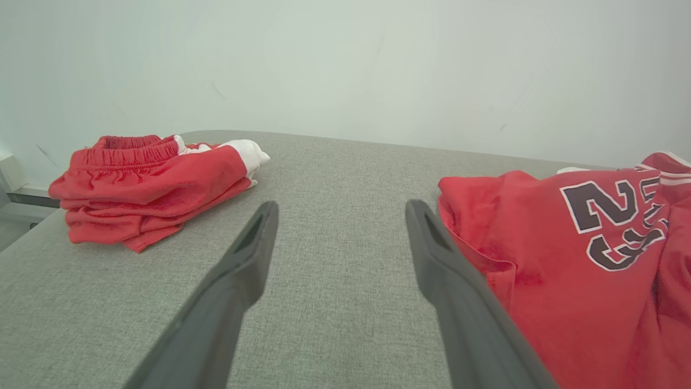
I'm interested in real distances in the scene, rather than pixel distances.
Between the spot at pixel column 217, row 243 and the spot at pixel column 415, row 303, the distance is 17 centimetres.
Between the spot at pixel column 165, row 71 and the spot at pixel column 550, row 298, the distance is 73 centimetres.
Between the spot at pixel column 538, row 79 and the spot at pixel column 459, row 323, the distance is 68 centimetres.
